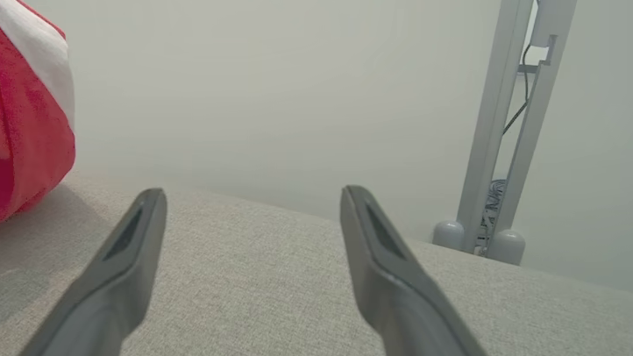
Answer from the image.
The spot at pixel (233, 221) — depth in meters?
roughly 0.390 m
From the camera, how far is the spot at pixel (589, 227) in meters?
roughly 0.614 m
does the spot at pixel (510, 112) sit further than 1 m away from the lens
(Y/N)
N
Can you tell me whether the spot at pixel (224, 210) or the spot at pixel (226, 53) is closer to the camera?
the spot at pixel (224, 210)
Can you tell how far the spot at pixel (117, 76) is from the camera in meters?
roughly 0.723 m
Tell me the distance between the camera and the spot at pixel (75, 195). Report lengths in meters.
roughly 0.405 m
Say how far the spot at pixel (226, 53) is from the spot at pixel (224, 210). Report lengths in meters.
roughly 0.331 m
